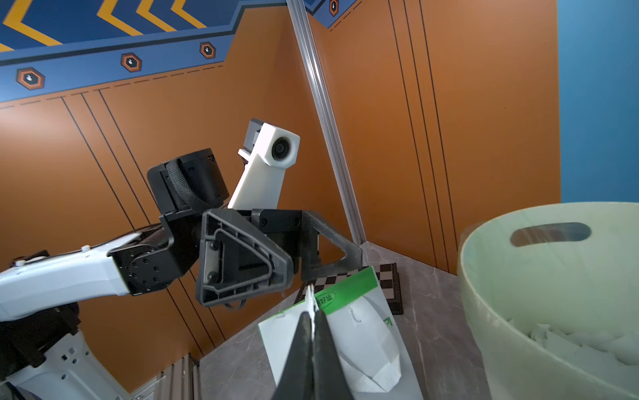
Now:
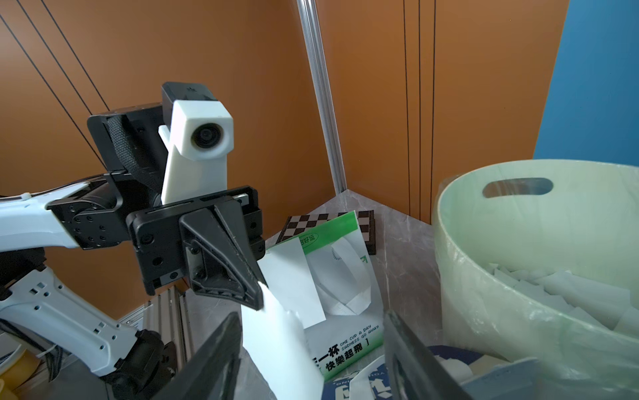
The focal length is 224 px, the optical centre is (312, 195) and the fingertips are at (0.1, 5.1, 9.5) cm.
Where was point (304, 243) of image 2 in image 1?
[321, 304]
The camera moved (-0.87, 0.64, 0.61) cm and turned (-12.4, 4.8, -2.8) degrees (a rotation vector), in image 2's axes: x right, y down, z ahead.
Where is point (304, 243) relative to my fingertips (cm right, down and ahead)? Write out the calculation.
In image 1: (321, 304)
Lens distortion: small
Corrected for the turn = (321, 304) rotated by (12.4, -4.8, 2.8) degrees = (298, 249)
Disparity in x = 298 - 304 = -6 px, too small to triangulate
Estimated depth ~ 36.1 cm
Right of the camera ~ -1.3 cm
Down from the camera ~ 7.2 cm
Offset = (right, down, depth) - fingertips = (-1.3, 7.2, 36.1) - (0.1, 5.1, 9.5) = (-1.4, 2.1, 26.6) cm
Between the fingers? no
